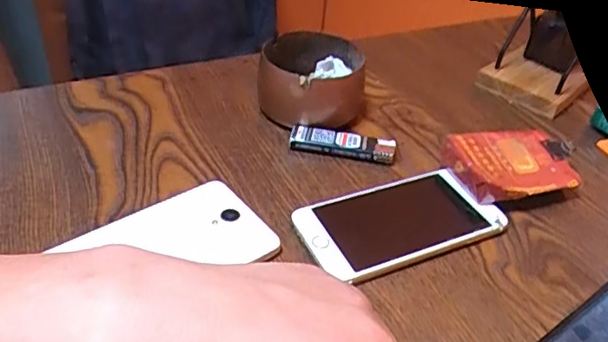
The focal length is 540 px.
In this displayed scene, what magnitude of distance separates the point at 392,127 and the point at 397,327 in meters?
0.20

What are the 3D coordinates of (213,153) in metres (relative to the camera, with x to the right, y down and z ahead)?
(-0.066, -0.013, 0.395)

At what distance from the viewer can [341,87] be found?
416 mm

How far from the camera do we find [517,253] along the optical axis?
347mm

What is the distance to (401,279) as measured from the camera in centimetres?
32.3

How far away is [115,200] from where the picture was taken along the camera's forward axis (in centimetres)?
37.0

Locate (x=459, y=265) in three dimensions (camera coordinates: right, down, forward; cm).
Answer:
(9.7, 5.9, 33.7)

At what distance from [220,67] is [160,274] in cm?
34.4

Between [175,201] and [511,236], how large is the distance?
221mm

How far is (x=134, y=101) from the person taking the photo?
1.470 ft

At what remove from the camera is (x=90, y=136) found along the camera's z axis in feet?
1.40

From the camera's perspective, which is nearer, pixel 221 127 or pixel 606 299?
pixel 606 299

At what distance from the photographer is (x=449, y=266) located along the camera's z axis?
1.102ft

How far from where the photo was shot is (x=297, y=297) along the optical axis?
201 mm

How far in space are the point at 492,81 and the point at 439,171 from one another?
0.16m

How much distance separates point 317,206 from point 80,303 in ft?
0.68

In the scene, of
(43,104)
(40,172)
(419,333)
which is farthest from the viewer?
(43,104)

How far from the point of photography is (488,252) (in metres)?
0.34

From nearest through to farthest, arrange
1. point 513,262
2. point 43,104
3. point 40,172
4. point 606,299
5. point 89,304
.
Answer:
point 89,304, point 606,299, point 513,262, point 40,172, point 43,104

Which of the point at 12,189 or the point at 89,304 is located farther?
the point at 12,189

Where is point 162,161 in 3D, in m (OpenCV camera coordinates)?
(-0.102, -0.007, 0.391)

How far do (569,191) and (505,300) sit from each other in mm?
122

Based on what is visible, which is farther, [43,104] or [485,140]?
[43,104]
